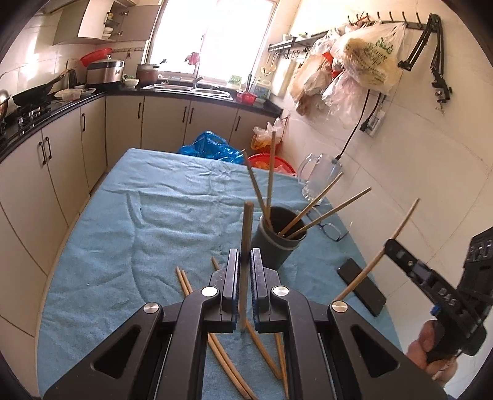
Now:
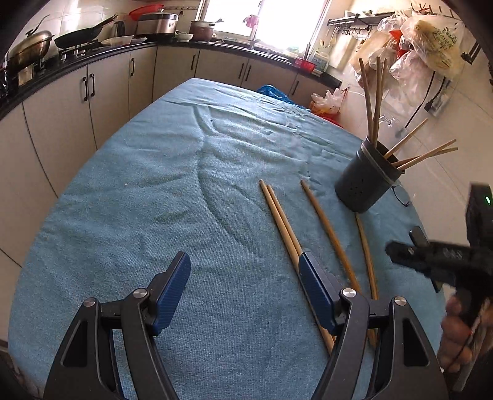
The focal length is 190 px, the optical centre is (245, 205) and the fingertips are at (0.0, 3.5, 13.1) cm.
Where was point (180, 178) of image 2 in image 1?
[120, 275]
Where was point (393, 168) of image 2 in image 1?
[288, 241]
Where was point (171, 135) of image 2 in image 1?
[111, 233]
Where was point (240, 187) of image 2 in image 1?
[161, 277]
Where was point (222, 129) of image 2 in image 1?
[149, 218]
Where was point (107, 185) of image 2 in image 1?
[76, 285]
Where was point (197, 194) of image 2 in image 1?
[133, 287]
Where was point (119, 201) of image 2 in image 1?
[87, 296]
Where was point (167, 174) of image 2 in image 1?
[111, 273]
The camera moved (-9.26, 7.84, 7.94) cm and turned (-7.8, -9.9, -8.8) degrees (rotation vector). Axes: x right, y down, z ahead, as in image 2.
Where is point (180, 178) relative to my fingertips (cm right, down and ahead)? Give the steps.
Same point in image 1: (120, 275)
Lens distortion: too large to triangulate
Depth by eye ~ 20.1 cm
Right of the camera ~ -7.2 cm
Down from the camera ~ -3.0 cm
Offset = (right, down, depth) - fingertips = (-7.2, -3.0, 20.1) - (0.0, 3.5, 13.1) = (-7.2, -6.5, 7.0) cm
Between the fingers? no
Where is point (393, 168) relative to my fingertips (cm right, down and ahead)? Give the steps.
Same point in image 1: (288, 241)
Lens distortion: too large to triangulate
Depth by eye ~ 19.1 cm
Right of the camera ~ 19.7 cm
Down from the camera ~ -4.9 cm
Offset = (right, down, depth) - fingertips = (19.7, -4.9, 19.1) - (0.0, 3.5, 13.1) = (19.7, -8.4, 6.0) cm
Between the fingers? no
